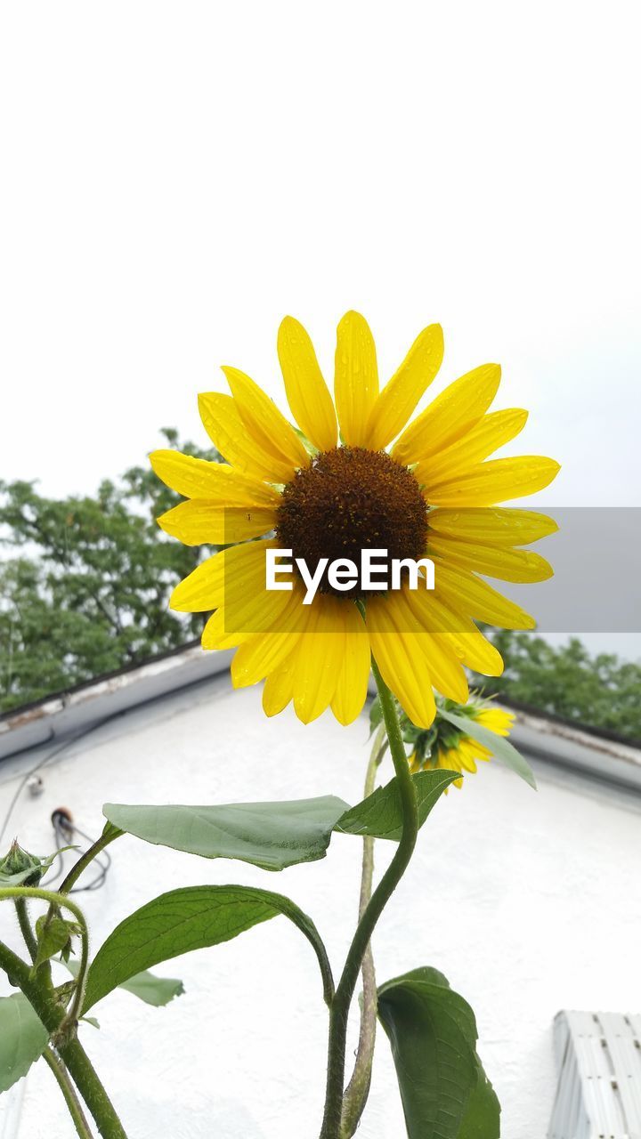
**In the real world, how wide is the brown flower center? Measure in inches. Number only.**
2.3

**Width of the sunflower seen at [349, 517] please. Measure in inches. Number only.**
6.0

